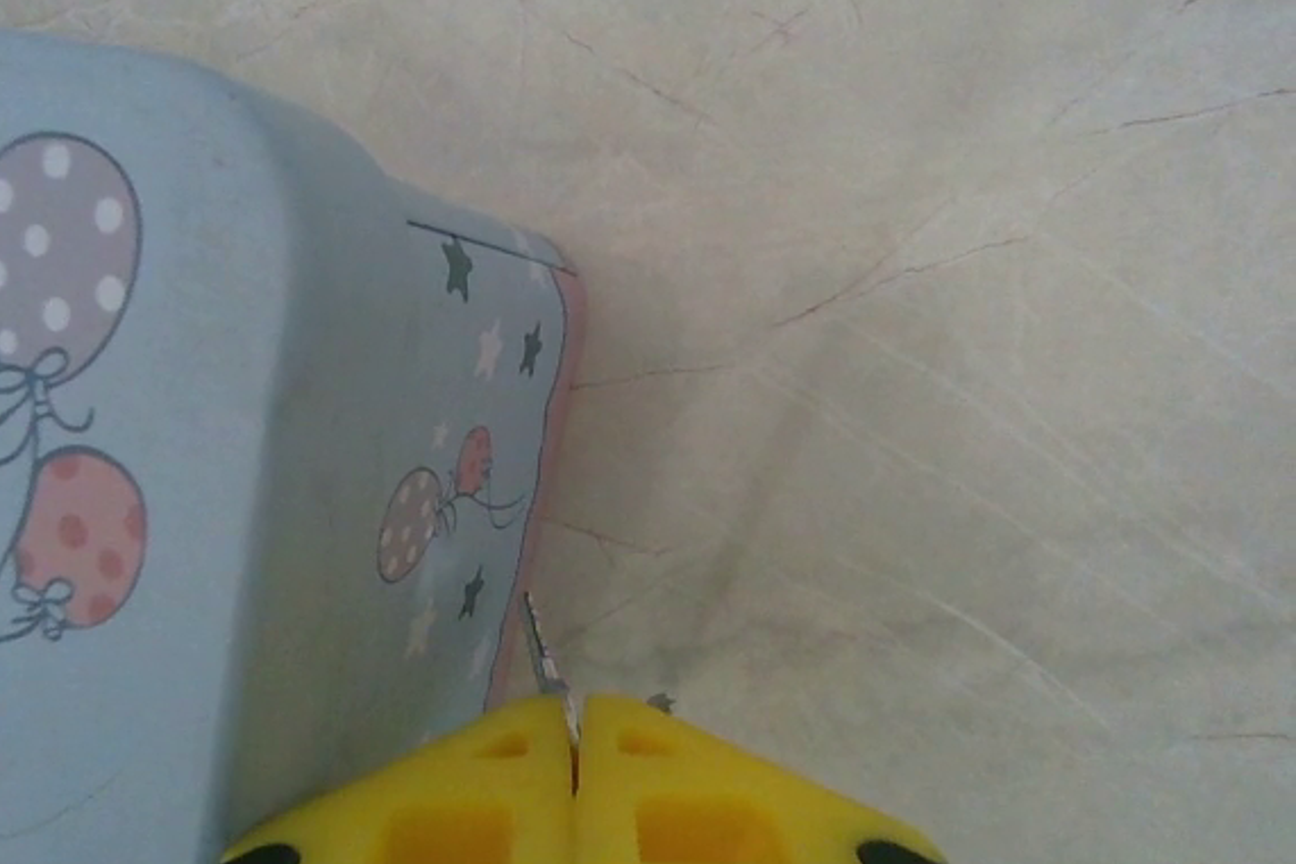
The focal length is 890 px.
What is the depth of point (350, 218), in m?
0.06
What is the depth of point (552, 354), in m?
0.12
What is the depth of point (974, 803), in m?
0.12
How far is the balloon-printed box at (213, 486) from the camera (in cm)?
6.1
